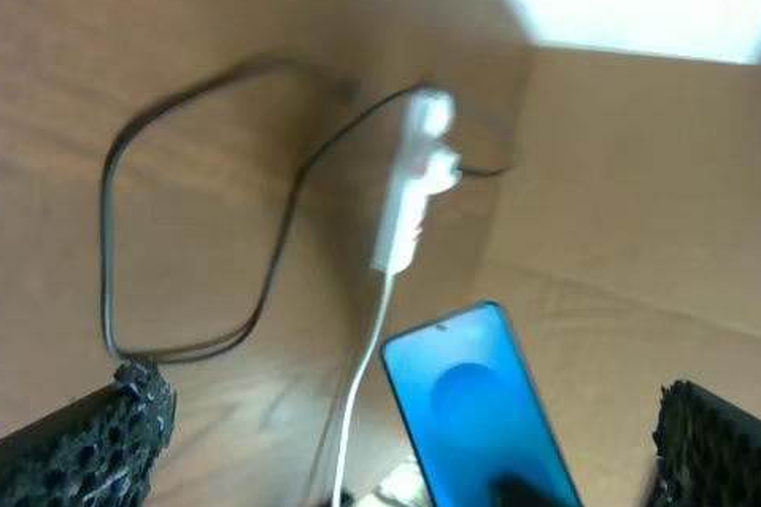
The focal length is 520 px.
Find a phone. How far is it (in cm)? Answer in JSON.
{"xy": [483, 441], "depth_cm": 27.9}
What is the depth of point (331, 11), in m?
0.42
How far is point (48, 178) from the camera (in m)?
0.26
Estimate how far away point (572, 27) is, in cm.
85.6
